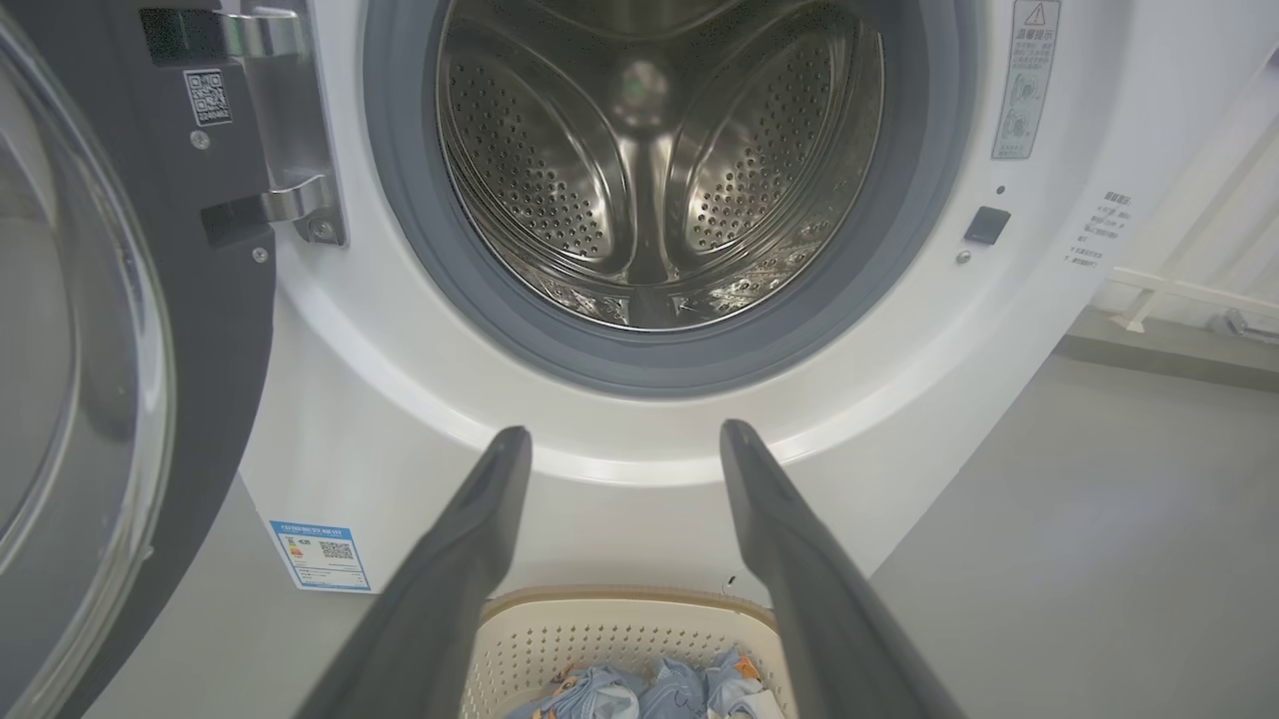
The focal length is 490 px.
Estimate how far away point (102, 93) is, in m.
0.15
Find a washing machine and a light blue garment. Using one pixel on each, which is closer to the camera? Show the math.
Washing machine: at (415, 223), depth ≈ 28.2 cm
Light blue garment: at (676, 682), depth ≈ 40.4 cm
Depths: 28.2 < 40.4
Closer to the camera: washing machine
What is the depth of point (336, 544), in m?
0.43
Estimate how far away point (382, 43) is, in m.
0.23
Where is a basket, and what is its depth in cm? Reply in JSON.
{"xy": [553, 630], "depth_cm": 41.8}
